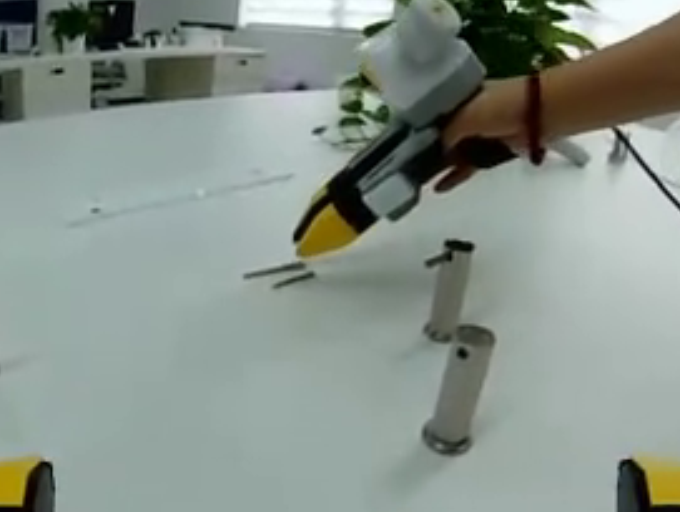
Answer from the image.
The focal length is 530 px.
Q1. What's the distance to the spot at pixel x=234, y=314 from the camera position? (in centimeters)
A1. Somewhere near 35 cm.

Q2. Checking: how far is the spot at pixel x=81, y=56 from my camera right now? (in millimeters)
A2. The depth is 2536 mm.

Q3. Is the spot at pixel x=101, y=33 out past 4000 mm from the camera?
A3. no

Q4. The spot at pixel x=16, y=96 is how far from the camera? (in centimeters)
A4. 252 cm, roughly.

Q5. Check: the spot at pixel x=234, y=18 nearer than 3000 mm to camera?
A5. no

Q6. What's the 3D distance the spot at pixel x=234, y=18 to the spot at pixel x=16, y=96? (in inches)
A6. Just about 85 in.

